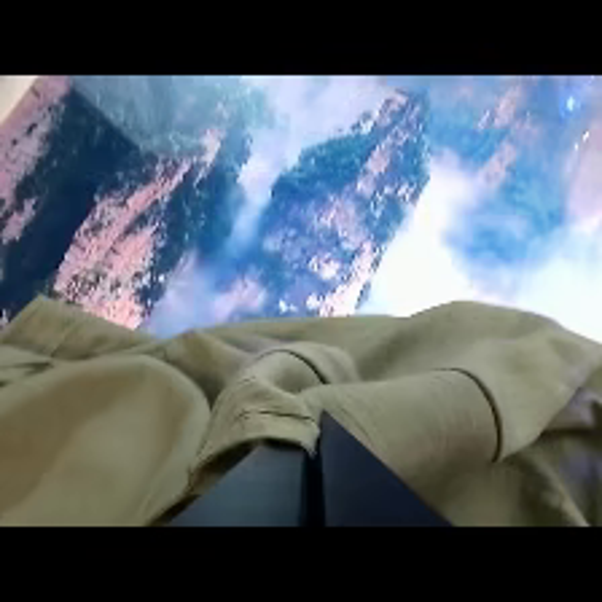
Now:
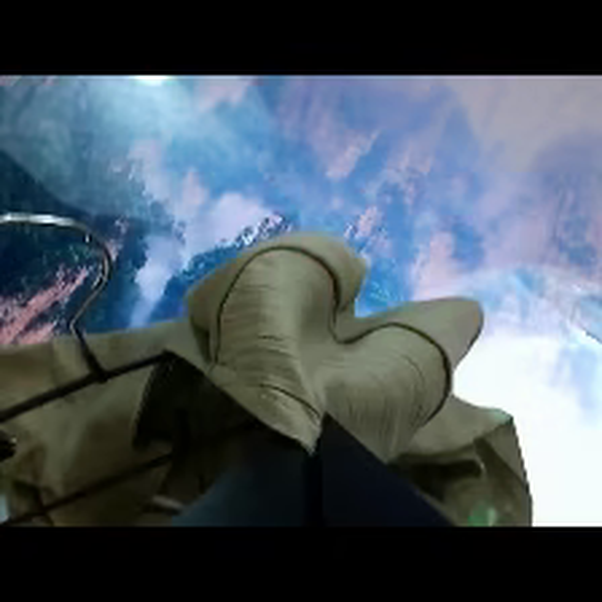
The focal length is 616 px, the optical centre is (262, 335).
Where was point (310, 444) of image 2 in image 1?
on the gripper
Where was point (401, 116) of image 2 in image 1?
out of view
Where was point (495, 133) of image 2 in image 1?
out of view
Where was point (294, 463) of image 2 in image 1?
on the gripper
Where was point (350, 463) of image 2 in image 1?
on the gripper
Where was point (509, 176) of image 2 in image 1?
out of view
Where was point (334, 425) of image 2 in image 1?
on the gripper
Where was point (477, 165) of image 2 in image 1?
out of view
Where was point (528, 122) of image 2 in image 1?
out of view
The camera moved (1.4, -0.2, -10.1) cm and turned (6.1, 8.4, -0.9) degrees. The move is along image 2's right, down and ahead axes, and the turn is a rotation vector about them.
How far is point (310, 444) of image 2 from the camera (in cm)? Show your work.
Match in image 1: it moves with the camera, so can't triangulate
Depth by eye ≈ 14.1 cm
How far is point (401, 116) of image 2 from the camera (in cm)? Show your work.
Match in image 1: out of view, so can't triangulate
Depth by eye ≈ 55.1 cm
